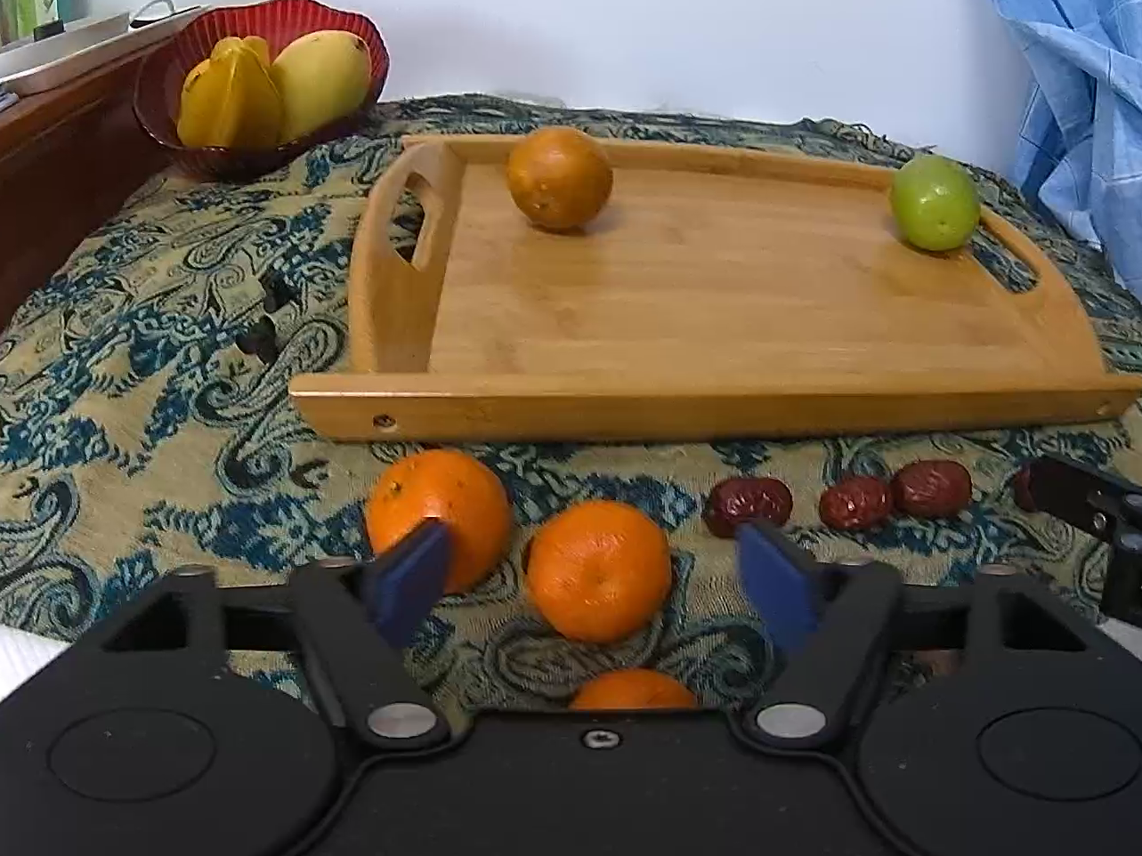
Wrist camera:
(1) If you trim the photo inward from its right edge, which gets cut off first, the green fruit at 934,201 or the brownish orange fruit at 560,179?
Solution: the green fruit
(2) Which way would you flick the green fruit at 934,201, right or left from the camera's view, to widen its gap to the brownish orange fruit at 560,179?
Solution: right
